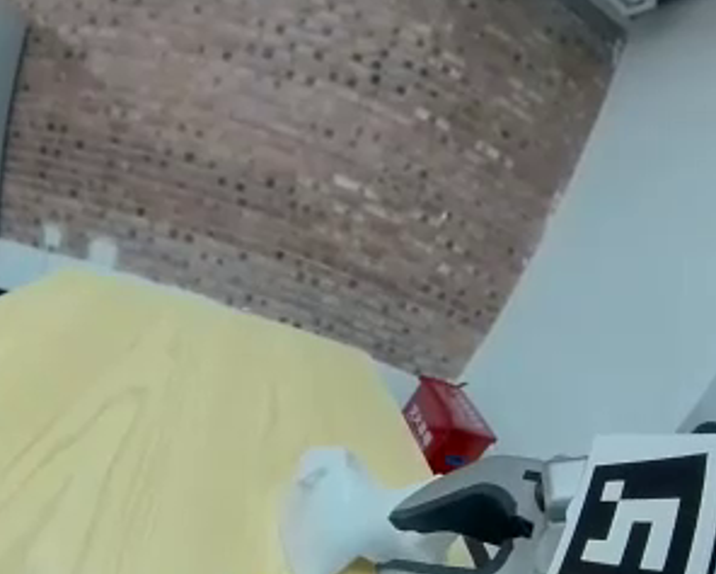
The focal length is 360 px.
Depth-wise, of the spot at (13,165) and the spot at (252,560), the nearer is the spot at (252,560).
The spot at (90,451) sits 0.20 m from the camera.
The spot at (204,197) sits 1.56 m from the camera.
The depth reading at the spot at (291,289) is 1.74 m.
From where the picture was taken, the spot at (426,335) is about 1.92 m away.
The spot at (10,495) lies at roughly 0.13 m from the camera.
